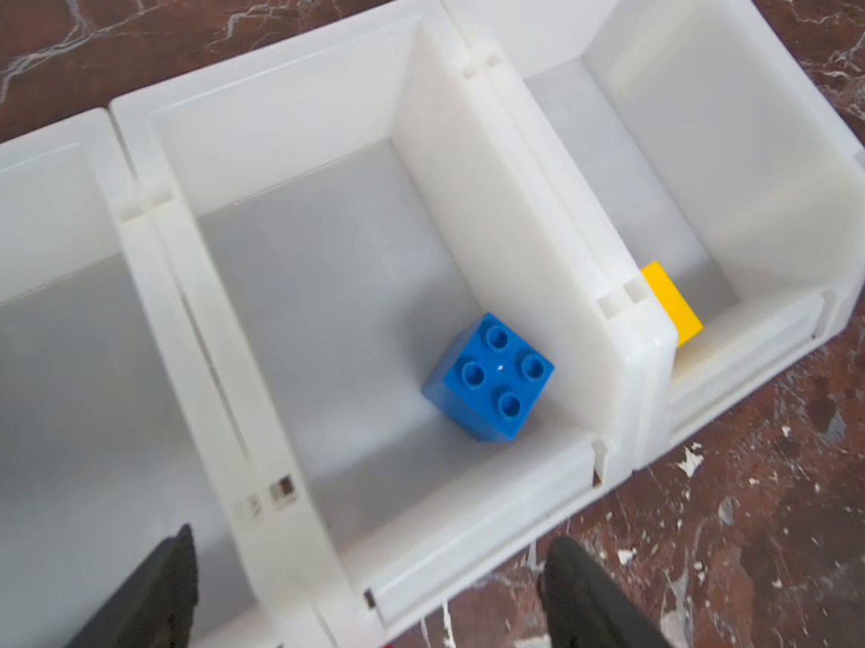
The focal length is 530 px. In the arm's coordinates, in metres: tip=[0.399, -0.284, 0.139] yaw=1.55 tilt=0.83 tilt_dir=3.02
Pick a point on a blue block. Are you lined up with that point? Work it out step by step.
Blue block: at (489, 378)
Where the gripper would land, going straight down: (343, 542)
Gap right in the picture: about 0.055 m
Gap up in the picture: about 0.047 m
Picture right, in the arm's axes = (cos(yaw), sin(yaw)) = (cos(1.55), sin(1.55)) = (0.021, 1.000)
Picture up, in the arm's axes = (-sin(yaw), cos(yaw)) = (-1.000, 0.021)
Move = gap right * picture right + gap up * picture up = 0.055 * (0.021, 1.000) + 0.047 * (-1.000, 0.021) = (-0.046, 0.056) m
New position = tip + move = (0.399, -0.284) + (-0.046, 0.056) = (0.353, -0.228) m
Distance to move = sqrt((-0.046)^2 + 0.056^2) = 0.072 m
Lined up (within 0.02 m)? 0.072 >= 0.02, so no
